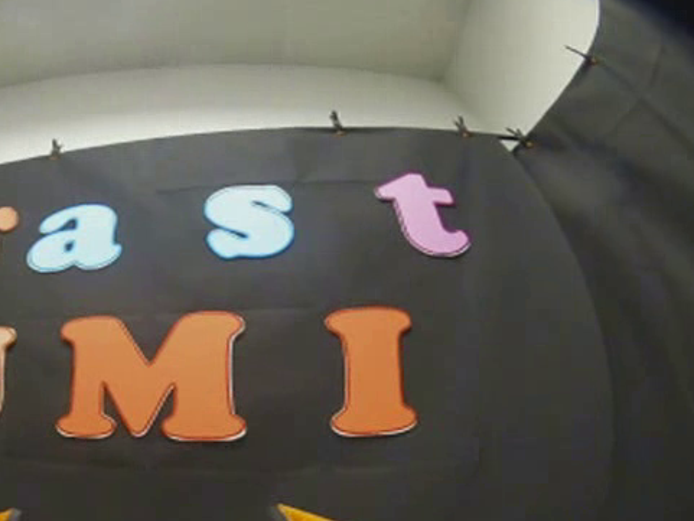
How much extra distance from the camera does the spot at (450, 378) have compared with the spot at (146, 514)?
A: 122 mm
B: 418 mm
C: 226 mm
C

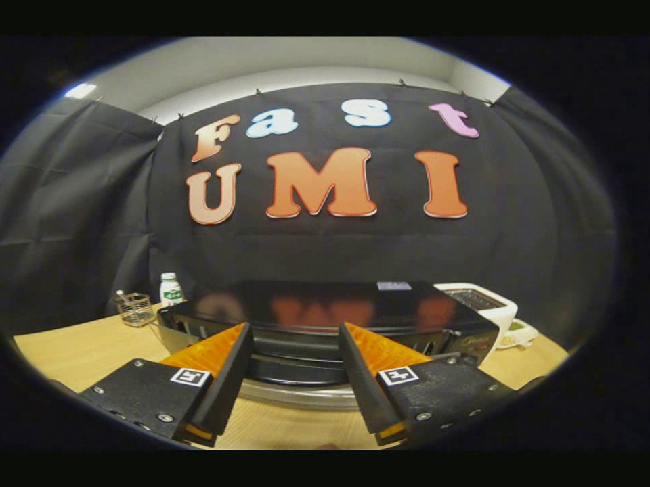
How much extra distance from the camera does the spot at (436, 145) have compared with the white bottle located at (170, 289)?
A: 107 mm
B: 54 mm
A

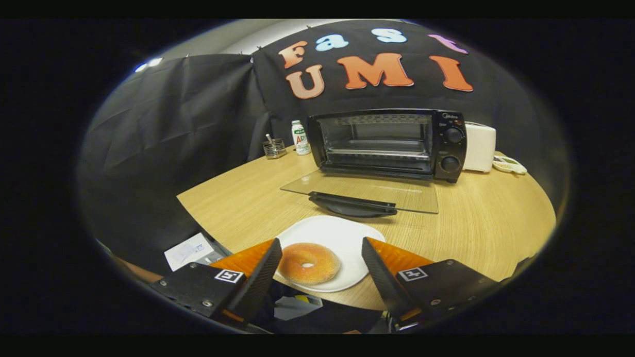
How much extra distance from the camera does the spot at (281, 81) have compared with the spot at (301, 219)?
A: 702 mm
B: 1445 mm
A

